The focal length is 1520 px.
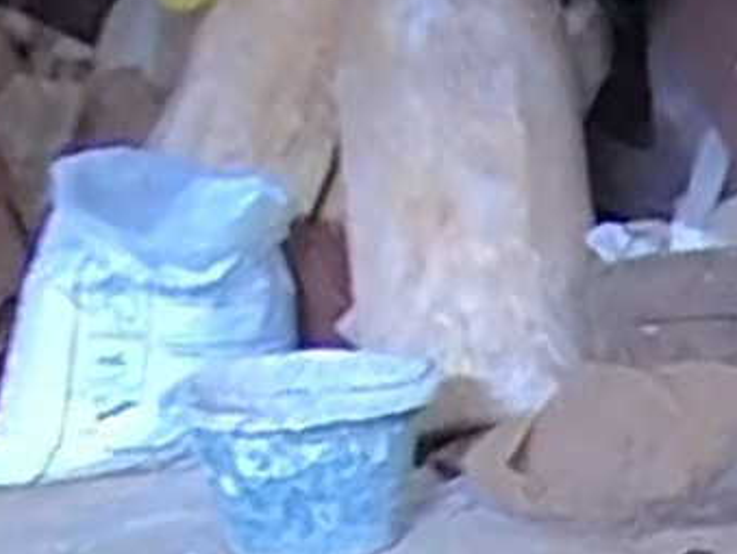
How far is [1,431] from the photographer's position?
1728mm

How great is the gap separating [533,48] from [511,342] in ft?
1.332

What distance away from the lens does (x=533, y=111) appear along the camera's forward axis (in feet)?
5.911

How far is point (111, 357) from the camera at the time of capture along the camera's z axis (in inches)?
65.60

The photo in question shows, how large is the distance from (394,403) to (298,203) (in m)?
0.598

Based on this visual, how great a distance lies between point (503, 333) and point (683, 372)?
0.697 feet

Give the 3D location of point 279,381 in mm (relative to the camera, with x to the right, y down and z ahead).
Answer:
(-81, 96, 1404)

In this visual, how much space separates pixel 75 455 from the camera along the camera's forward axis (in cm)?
175.4

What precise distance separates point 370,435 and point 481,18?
25.60 inches

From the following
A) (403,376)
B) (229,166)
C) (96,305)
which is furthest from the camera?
(229,166)

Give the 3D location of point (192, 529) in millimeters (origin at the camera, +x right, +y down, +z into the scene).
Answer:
(-167, 240, 1459)

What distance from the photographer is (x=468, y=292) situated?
65.86 inches

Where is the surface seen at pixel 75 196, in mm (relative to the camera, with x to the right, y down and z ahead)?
(-293, -79, 1582)

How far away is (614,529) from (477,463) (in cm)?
17.3

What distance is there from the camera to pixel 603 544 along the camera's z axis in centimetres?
136.7

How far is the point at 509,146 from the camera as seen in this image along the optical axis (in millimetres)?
1763

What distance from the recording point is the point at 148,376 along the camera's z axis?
169.3 cm

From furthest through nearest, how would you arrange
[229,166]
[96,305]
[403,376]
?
[229,166], [96,305], [403,376]

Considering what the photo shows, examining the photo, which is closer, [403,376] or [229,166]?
[403,376]

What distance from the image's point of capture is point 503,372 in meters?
1.597

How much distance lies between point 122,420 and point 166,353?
89mm

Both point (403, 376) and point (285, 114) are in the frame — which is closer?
point (403, 376)
